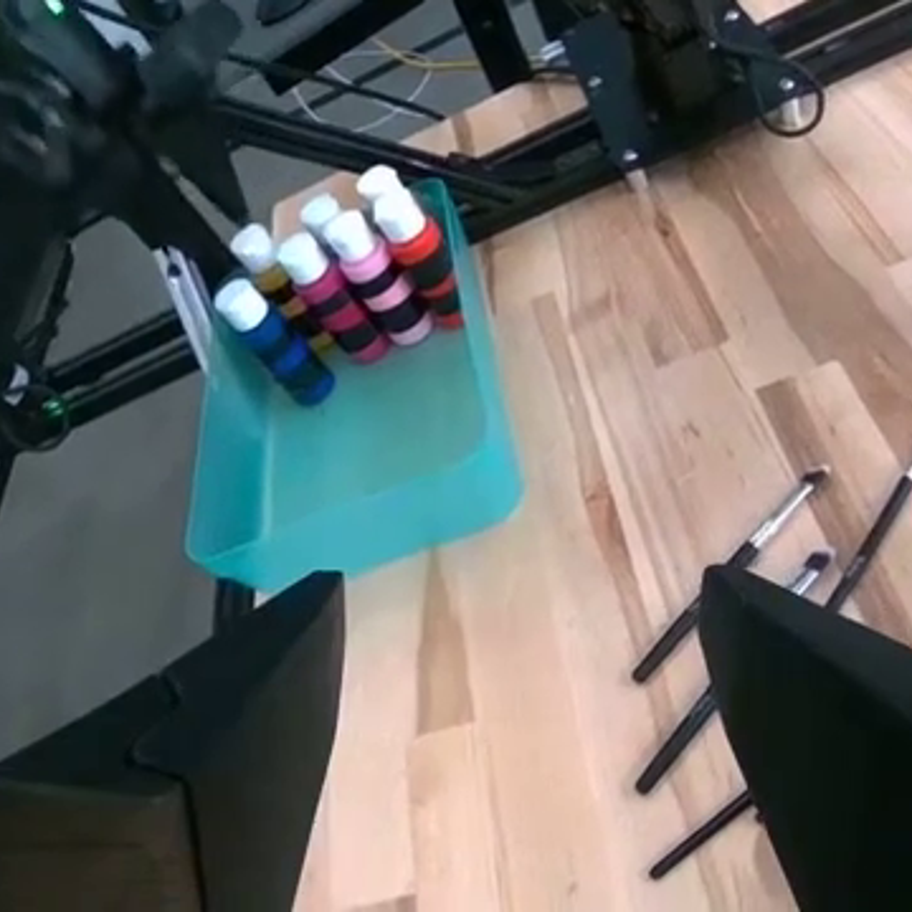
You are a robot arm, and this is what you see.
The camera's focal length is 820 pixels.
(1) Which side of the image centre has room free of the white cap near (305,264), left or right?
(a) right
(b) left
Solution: (a) right
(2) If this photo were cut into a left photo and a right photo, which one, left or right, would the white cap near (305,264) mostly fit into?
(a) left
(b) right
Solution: (a) left
